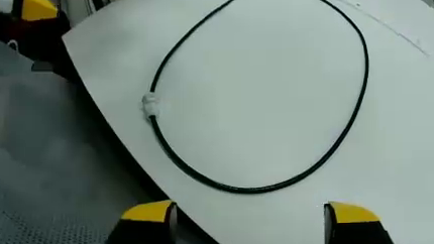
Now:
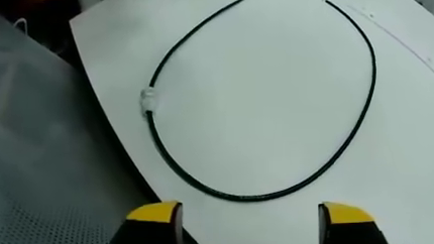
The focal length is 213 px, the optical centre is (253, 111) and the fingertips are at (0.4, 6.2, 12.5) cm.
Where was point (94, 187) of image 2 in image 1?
[102, 194]
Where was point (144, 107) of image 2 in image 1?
[147, 112]
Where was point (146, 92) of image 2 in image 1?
[148, 97]
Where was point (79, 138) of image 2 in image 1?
[82, 152]
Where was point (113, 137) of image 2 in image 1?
[118, 144]
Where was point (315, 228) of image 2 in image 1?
[320, 225]
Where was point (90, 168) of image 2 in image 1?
[97, 177]
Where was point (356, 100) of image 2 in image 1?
[350, 89]
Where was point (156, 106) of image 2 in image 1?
[158, 111]
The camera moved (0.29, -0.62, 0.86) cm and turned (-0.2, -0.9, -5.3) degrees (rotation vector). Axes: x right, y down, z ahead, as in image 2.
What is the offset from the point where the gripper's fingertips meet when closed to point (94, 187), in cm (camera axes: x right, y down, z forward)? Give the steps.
In image 1: (102, 194)
Lens distortion: too large to triangulate
Depth: about 17.3 cm
Right of the camera: about -17.4 cm
Down from the camera: about 8.3 cm
From the fingertips = (right, down, depth) - fingertips = (-17.4, 8.3, 17.3) - (0.4, 6.2, 12.5) = (-17.8, 2.1, 4.8) cm
Between the fingers? no
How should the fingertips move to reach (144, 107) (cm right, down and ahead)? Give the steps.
In image 1: (147, 112)
Lens distortion: too large to triangulate
Depth: about 23.0 cm
Right of the camera: about -13.0 cm
Down from the camera: about -0.4 cm
From the fingertips = (right, down, depth) - fingertips = (-13.0, -0.4, 23.0) - (0.4, 6.2, 12.5) = (-13.4, -6.6, 10.5) cm
Between the fingers? no
